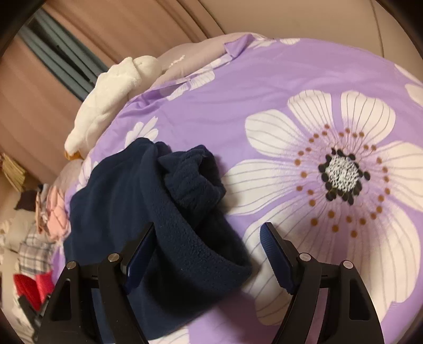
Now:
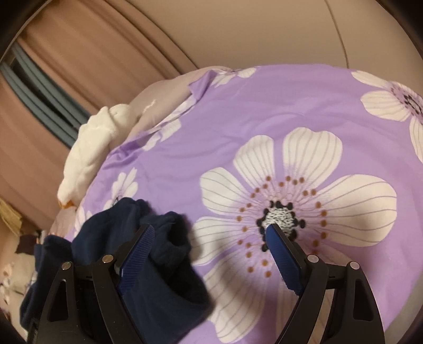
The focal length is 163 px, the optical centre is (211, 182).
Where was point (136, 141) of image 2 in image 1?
[160, 91]
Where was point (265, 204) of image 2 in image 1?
[326, 151]
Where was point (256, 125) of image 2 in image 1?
[306, 81]
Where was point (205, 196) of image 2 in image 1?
[253, 136]
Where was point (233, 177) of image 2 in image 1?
[287, 120]
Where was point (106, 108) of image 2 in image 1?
[130, 58]
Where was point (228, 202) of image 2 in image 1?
[282, 144]
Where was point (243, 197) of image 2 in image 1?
[301, 141]
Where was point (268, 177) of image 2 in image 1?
[327, 126]
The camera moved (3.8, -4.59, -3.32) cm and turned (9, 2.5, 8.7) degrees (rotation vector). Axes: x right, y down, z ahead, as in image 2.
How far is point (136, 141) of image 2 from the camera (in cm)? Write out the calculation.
In image 1: (160, 91)
Lens distortion: too large to triangulate
Depth by eye ≈ 47.8 cm
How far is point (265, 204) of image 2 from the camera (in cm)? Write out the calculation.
In image 1: (326, 151)
Lens distortion: too large to triangulate
Depth by eye ≈ 15.7 cm
